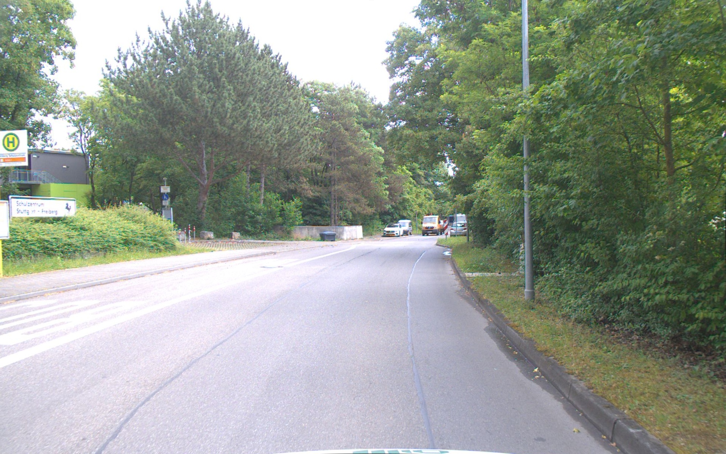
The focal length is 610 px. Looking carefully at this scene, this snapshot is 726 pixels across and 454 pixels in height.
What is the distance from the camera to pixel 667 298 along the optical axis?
20.1 ft

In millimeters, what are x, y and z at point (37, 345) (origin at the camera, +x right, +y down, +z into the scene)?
(-3918, 1383, 7218)

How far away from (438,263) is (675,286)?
1619cm

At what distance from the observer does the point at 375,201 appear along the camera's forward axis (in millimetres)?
65297

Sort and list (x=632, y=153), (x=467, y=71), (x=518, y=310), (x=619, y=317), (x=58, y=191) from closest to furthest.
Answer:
(x=619, y=317), (x=632, y=153), (x=518, y=310), (x=467, y=71), (x=58, y=191)

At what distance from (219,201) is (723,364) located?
45974 mm

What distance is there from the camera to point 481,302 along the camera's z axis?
11400 mm

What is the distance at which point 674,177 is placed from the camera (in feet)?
22.6

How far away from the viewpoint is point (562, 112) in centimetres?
655

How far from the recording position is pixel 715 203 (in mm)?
6278

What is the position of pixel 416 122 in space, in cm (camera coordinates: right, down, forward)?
(197, -396, 2527)

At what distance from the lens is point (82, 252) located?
19898mm

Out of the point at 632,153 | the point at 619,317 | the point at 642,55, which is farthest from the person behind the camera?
the point at 632,153

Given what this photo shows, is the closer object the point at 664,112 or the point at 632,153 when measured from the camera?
the point at 664,112

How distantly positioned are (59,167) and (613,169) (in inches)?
2717

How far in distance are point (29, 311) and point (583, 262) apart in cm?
870

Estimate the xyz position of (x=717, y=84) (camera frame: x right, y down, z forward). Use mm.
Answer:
(3256, -1239, 5699)

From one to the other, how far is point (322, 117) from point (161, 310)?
44751mm

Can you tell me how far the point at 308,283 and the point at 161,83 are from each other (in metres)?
24.9

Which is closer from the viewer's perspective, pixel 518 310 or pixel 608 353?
pixel 608 353

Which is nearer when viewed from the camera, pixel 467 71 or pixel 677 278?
pixel 677 278

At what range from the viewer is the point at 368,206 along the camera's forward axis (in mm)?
54504

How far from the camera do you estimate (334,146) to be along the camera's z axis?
55.0 m
